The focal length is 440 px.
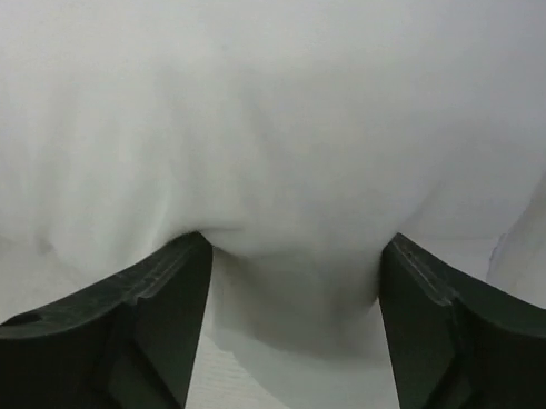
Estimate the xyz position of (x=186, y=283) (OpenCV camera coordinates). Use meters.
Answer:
(-0.023, 0.022, 0.121)

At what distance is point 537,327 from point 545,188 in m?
0.257

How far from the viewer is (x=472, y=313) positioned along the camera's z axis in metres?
0.072

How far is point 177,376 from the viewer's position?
0.118m

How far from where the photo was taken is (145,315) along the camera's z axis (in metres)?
0.093

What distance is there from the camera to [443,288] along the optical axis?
0.088 metres

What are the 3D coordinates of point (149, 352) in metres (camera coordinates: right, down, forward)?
(-0.026, 0.032, 0.095)

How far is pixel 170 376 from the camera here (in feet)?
0.366

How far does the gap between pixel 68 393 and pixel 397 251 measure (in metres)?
0.084

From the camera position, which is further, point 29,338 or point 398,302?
point 398,302

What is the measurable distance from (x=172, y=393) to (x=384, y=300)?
6.6 cm

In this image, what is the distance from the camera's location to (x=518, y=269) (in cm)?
29.1

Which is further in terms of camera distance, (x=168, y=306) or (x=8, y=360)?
(x=168, y=306)

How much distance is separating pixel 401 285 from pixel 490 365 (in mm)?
50

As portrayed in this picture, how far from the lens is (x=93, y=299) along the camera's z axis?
86 millimetres

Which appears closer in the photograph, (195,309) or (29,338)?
(29,338)

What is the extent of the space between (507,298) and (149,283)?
7.4cm

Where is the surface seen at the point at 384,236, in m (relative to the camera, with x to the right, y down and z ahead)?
(0.034, 0.010, 0.128)

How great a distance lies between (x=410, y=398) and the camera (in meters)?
0.105

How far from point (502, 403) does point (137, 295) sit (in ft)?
0.221

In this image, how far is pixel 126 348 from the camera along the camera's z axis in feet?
0.276
